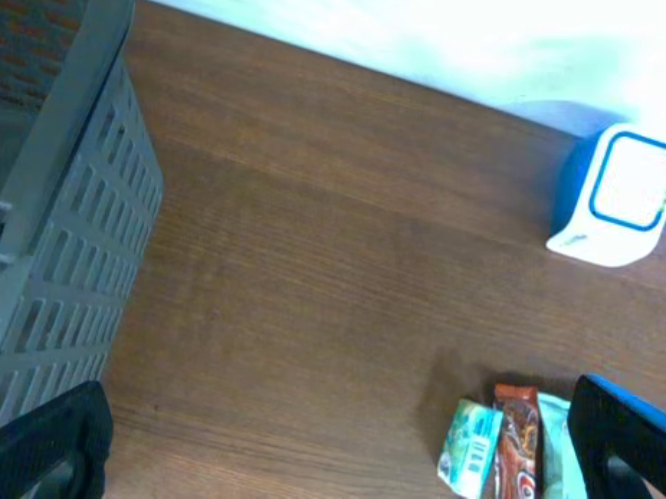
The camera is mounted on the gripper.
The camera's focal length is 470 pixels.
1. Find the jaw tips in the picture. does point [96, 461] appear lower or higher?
lower
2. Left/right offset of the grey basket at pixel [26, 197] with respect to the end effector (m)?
left by 0.118 m
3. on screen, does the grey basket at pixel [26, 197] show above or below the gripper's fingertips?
above
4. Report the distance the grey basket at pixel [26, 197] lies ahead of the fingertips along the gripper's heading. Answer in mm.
91 mm
